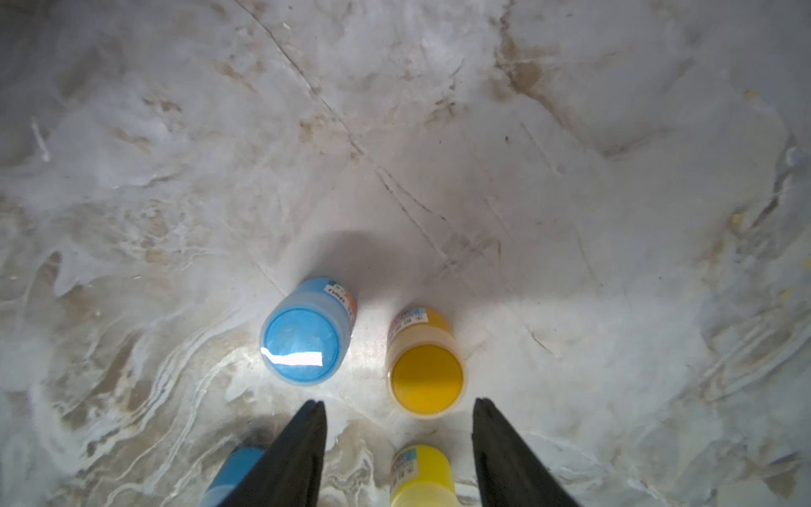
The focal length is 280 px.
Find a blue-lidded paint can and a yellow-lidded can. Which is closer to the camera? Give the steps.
Blue-lidded paint can: at (302, 342), depth ≈ 11.0 cm
Yellow-lidded can: at (421, 476), depth ≈ 13.9 cm
Depths: 11.0 < 13.9
Closer to the camera: blue-lidded paint can
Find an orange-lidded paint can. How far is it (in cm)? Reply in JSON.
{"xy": [425, 377], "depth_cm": 11.5}
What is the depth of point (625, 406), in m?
0.16
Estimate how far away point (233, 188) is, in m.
0.13
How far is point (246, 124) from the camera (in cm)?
12.7
